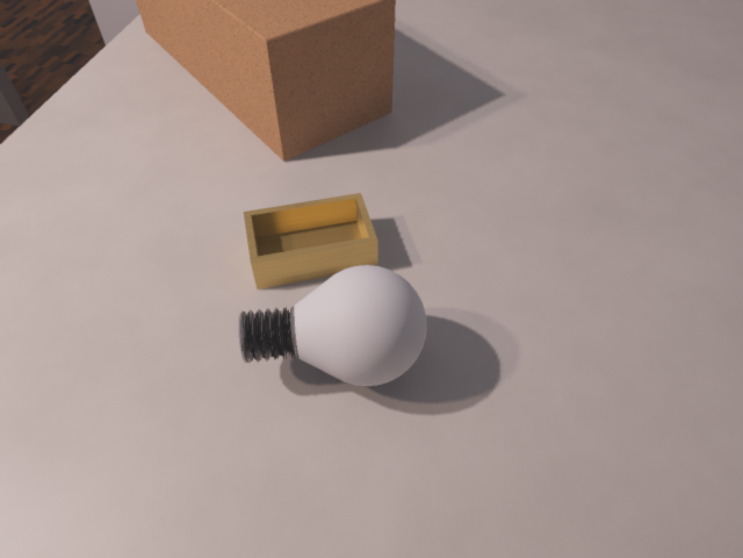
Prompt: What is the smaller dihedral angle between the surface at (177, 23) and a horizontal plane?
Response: 90 degrees

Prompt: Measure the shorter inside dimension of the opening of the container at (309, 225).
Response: 3.4 cm

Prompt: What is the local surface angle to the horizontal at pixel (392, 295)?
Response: 25 degrees

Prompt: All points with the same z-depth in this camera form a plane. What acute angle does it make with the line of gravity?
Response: 50 degrees

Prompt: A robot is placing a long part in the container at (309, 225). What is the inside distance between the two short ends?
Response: 6.4 cm

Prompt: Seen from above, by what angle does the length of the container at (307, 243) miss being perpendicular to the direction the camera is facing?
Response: 14 degrees

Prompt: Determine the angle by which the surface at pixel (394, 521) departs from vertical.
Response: 90 degrees

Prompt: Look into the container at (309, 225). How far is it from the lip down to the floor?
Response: 1.9 cm

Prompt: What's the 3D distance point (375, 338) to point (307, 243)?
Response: 11.6 cm

